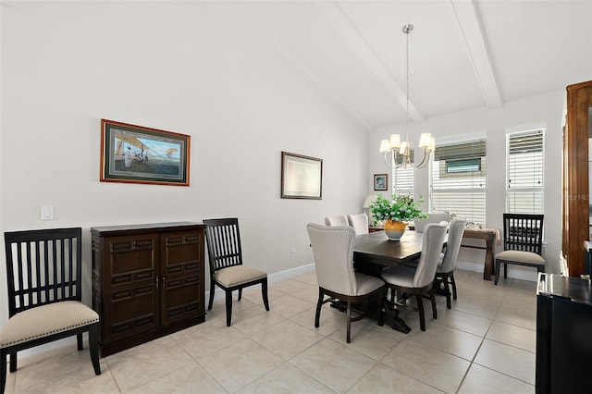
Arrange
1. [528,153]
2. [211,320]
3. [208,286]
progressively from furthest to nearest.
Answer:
[528,153]
[208,286]
[211,320]

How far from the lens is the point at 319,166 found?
484 cm

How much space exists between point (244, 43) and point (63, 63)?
2122 mm

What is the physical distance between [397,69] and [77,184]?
4323mm

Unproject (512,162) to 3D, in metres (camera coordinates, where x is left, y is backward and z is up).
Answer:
(-3.58, -4.40, 0.57)

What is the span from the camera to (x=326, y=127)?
5.02 m

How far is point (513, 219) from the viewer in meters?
4.25

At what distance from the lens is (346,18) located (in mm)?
3336

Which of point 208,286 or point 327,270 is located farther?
point 208,286

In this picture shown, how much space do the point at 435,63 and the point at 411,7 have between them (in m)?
1.07

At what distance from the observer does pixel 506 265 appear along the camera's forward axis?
4.25m

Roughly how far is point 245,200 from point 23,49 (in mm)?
2502

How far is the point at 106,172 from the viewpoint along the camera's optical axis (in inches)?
101

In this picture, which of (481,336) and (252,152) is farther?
(252,152)

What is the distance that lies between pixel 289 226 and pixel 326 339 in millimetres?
2093

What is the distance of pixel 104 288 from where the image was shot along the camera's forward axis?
2.20m

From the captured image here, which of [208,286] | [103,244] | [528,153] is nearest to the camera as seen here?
[103,244]

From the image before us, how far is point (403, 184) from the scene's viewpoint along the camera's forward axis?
5.61 meters

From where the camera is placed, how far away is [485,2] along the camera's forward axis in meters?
2.81

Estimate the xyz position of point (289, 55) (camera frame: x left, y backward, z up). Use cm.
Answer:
(11, -416, 220)

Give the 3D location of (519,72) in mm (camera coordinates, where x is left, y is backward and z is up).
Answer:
(-3120, -3723, 1737)

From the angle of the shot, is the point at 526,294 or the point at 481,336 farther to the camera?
the point at 526,294

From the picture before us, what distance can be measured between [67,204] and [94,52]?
4.71ft
